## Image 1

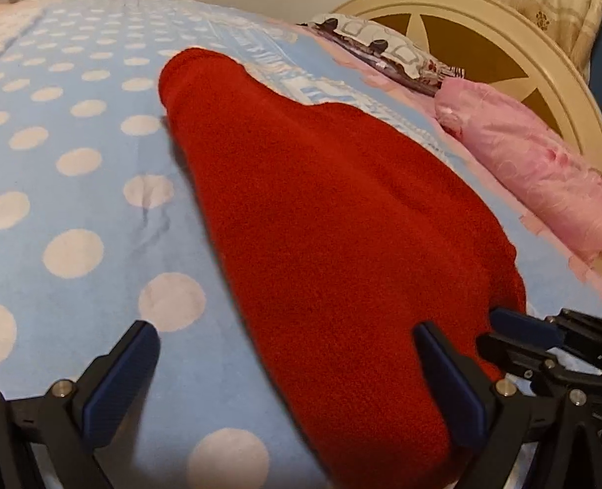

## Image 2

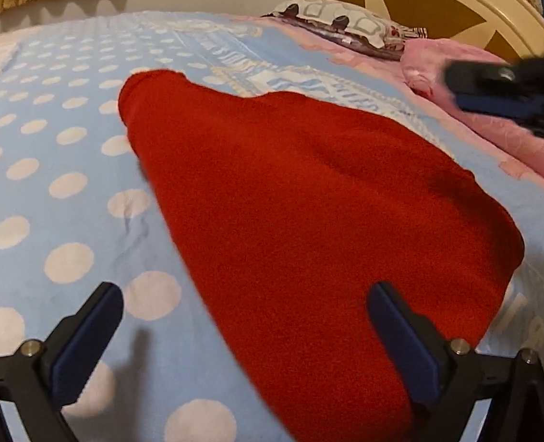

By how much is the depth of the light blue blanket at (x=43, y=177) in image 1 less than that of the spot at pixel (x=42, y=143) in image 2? 2.9 in.
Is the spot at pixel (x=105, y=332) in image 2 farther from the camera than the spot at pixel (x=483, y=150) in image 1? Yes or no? No.
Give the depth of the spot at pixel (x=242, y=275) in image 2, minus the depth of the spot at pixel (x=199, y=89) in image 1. -1.6 in.
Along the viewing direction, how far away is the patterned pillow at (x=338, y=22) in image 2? 34.2 in.
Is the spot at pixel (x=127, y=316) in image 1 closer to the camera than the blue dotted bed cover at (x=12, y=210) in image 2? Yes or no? Yes.
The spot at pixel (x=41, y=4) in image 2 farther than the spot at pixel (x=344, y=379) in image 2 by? 35.9 in.
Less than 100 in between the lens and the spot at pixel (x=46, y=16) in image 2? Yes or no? Yes.
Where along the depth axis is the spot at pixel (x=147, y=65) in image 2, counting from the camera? 14.2 in.
